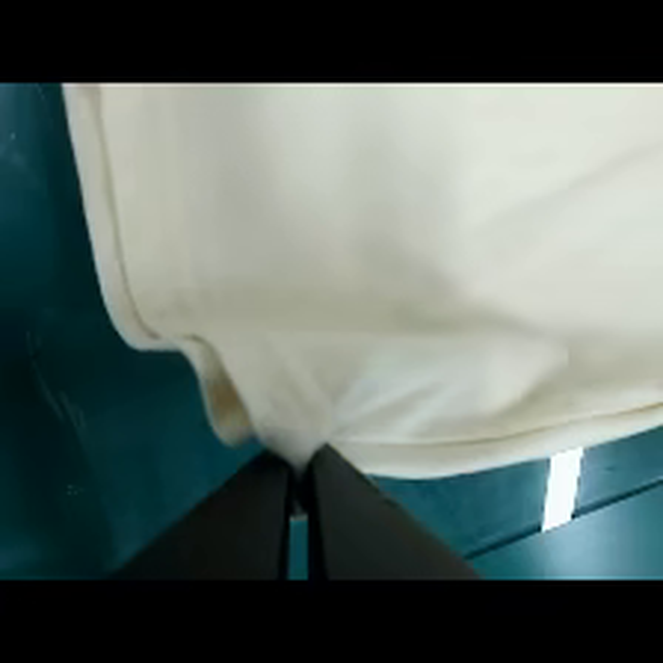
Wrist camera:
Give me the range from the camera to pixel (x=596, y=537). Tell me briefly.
Pixel (x=596, y=537) sits 31.1 cm from the camera.
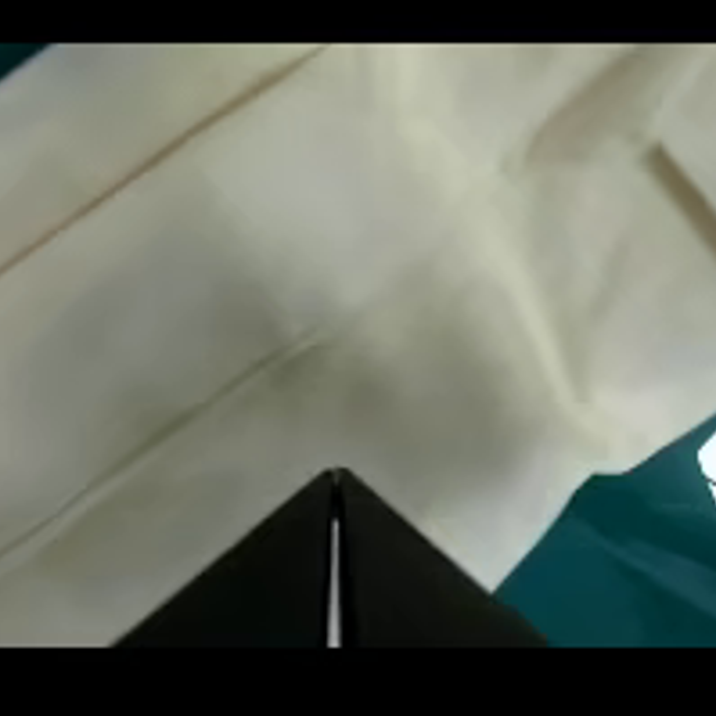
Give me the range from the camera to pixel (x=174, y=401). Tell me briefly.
Pixel (x=174, y=401) sits 16.9 cm from the camera.
